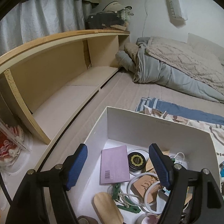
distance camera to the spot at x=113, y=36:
0.595 m
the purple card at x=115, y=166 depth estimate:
0.216 m
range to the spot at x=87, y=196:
0.172 m
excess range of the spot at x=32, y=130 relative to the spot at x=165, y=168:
0.194 m
